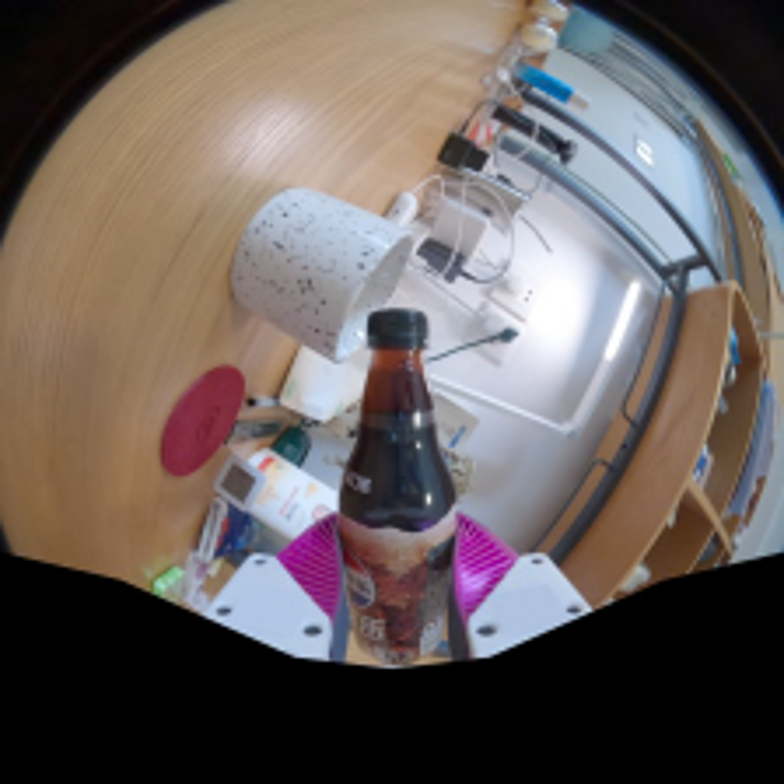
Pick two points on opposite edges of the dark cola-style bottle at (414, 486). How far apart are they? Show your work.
True size ≈ 4.0 cm
Opposite edges: (344, 486), (453, 486)
Size in the image = 453 - 344 = 109 px
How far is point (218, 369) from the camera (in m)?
0.165
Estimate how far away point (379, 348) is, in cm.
10.5
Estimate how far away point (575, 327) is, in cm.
51.1
